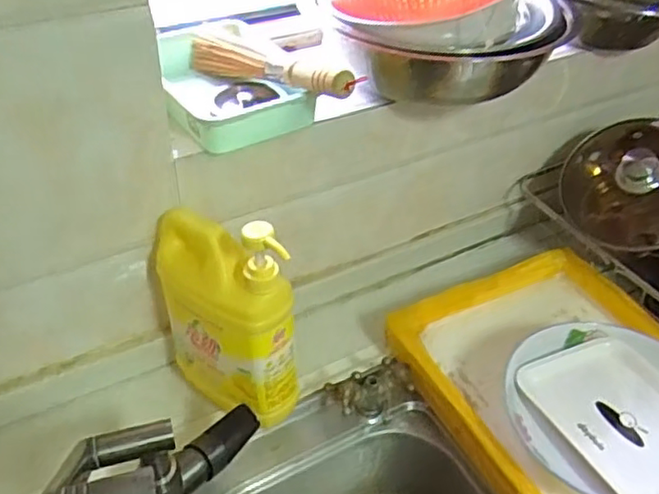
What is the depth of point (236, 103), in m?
0.670
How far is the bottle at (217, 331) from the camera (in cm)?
63.9
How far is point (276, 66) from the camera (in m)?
0.654
